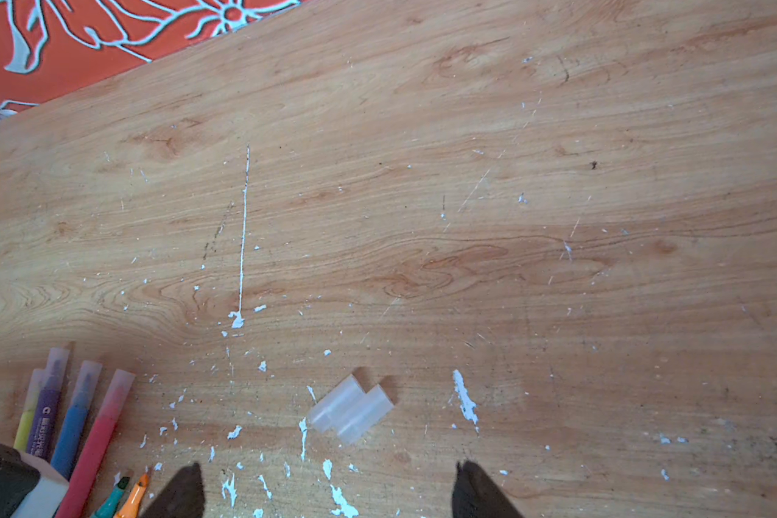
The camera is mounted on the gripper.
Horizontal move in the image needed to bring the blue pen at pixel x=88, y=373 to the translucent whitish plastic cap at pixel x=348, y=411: right.
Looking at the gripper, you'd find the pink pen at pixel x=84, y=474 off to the left in this shot.
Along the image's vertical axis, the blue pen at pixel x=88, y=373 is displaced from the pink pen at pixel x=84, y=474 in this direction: up.
